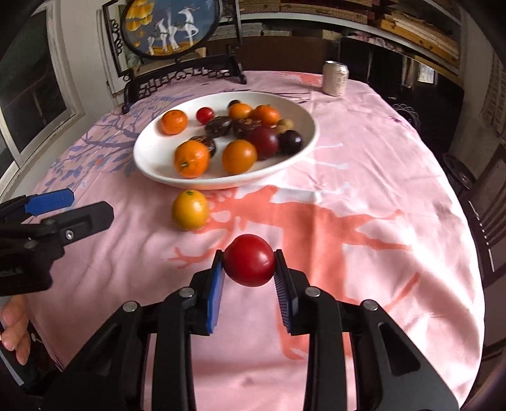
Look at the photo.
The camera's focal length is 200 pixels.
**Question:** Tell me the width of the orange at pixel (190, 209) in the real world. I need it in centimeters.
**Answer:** 3.5 centimeters

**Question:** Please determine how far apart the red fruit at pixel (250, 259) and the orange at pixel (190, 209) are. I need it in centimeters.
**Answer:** 8.1 centimeters

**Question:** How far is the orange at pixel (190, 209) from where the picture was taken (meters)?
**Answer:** 0.161 meters

